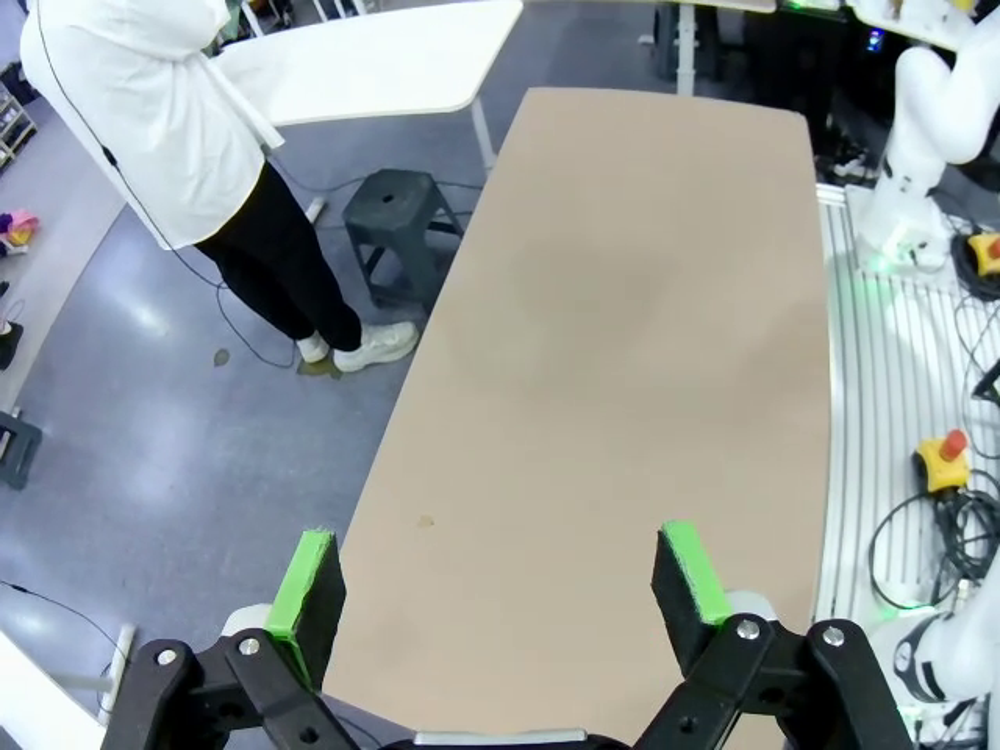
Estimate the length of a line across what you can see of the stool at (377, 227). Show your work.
Real size ~ 31.8 cm
Edges: (342, 213), (432, 250)
Size in pixels = sqrt((432 - 342)**2 + (250 - 213)**2) = 97 px
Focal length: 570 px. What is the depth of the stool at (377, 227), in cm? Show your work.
Distance from the camera = focal length * real size / size in pixels = 570 * 31.8 / 97 = 186.9 cm
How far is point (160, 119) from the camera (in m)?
0.887
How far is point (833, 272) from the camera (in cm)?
93.4
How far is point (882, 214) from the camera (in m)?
0.872
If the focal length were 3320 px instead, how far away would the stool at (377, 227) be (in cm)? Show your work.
Distance from the camera = focal length * real size / size in pixels = 3320 * 31.8 / 97 = 1088.4 cm
